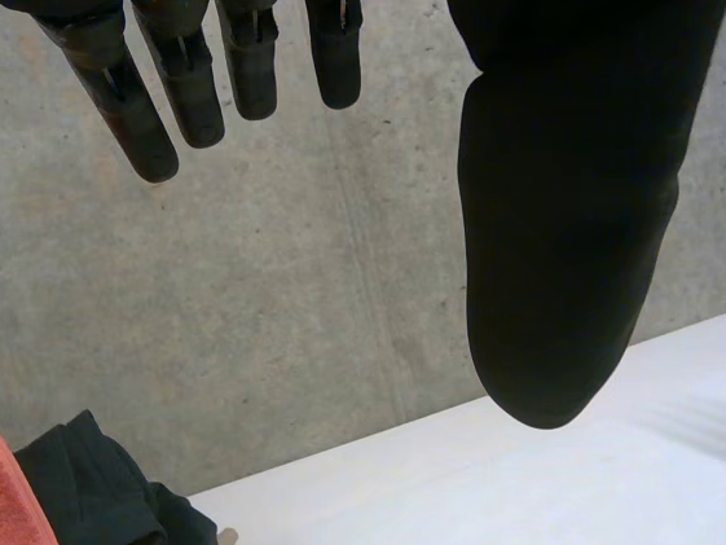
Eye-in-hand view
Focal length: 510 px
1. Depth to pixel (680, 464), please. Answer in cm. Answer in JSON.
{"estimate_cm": 47.8}
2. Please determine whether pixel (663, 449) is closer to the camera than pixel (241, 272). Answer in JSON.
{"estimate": true}
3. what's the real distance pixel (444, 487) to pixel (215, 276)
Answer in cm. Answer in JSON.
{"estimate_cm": 38.0}
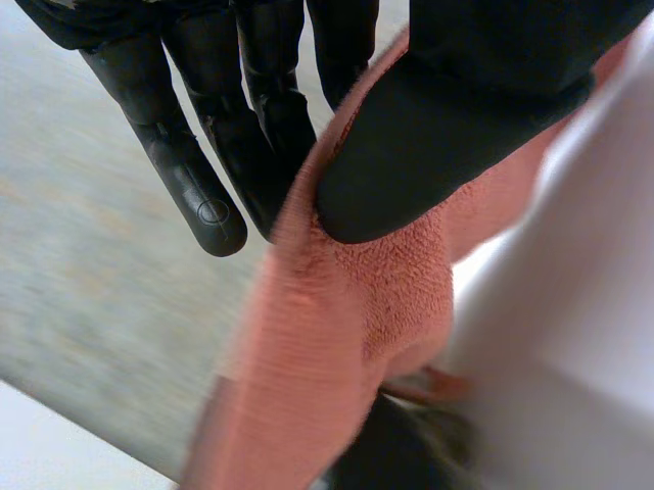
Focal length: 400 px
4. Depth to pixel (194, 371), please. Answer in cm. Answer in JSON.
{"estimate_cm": 61.0}
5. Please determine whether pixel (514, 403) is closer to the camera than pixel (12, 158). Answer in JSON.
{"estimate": true}
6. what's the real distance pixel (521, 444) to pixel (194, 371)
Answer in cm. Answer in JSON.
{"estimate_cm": 47.4}
